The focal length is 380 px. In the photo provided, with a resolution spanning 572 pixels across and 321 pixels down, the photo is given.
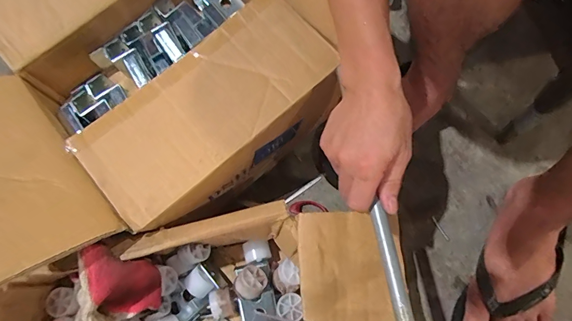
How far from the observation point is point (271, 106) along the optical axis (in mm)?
432

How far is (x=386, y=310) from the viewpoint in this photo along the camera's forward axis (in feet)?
1.37

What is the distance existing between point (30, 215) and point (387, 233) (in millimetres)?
345

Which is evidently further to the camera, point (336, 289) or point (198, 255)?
point (198, 255)

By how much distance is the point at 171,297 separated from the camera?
470 mm

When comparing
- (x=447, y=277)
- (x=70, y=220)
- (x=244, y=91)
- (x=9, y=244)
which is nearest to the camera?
(x=9, y=244)

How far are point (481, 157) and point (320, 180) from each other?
9.75 inches

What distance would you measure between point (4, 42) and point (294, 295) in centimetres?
48.9

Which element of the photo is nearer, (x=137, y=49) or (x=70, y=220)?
(x=70, y=220)

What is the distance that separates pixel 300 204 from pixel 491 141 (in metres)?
0.31

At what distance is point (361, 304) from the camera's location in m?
0.41

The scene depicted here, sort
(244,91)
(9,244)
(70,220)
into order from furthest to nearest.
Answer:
(244,91)
(70,220)
(9,244)

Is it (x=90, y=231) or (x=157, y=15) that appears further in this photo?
(x=157, y=15)

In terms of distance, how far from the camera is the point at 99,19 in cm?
49.9

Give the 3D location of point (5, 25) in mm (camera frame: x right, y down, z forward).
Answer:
(-357, -172, 480)

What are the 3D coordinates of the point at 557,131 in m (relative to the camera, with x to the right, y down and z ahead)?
(0.414, -0.045, 0.575)

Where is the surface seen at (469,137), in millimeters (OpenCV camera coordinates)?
(287, -35, 592)

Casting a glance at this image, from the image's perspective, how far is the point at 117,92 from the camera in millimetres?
498

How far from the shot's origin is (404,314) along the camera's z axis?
33.1 cm

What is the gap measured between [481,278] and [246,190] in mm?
326

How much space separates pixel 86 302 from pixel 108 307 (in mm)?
38

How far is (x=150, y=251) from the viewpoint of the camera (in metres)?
0.40

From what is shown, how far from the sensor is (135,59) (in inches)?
19.53
